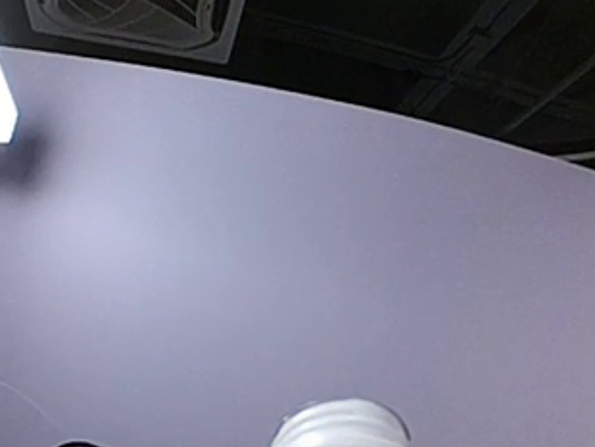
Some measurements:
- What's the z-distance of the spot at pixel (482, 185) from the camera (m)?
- 0.929 m
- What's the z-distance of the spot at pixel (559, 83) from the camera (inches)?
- 134.0 in
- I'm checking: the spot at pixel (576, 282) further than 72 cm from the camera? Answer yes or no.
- yes
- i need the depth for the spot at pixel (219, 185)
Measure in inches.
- 33.0 in
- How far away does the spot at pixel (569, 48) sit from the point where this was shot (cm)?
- 314.1 cm
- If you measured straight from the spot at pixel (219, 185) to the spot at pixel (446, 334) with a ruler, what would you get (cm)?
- 35.9 cm
